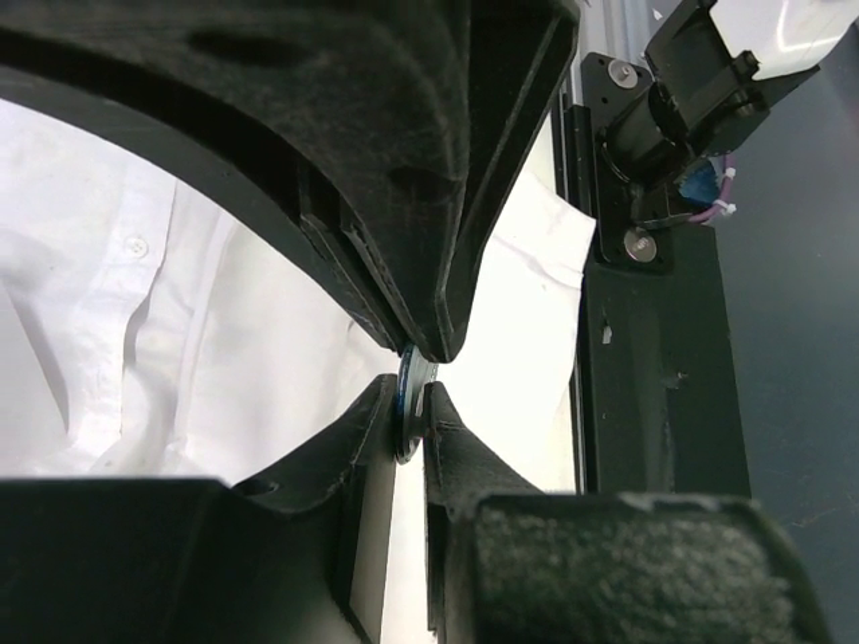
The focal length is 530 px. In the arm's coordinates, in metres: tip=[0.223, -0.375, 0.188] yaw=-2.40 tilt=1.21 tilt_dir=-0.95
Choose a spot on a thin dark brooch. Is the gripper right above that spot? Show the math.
Thin dark brooch: pixel (406, 427)
Spot straight below the gripper: (409, 388)
Offset right in the image ≈ -0.011 m
Offset up in the image ≈ -0.015 m
Image right, in the arm's axes = (cos(yaw), sin(yaw)) = (cos(-2.40), sin(-2.40)) = (-0.737, -0.675)
Image up, in the arm's axes = (-sin(yaw), cos(yaw)) = (0.675, -0.737)
Move = offset right × image right + offset up × image up = -0.011 × (-0.737, -0.675) + (-0.015) × (0.675, -0.737) = (-0.002, 0.018) m
Target = tip + move = (0.223, -0.375) + (-0.002, 0.018) = (0.221, -0.357) m
Length of the move = √((-0.002)² + 0.018²) = 0.018 m
Lined up (within 0.02 m)? 0.018 < 0.02, so yes
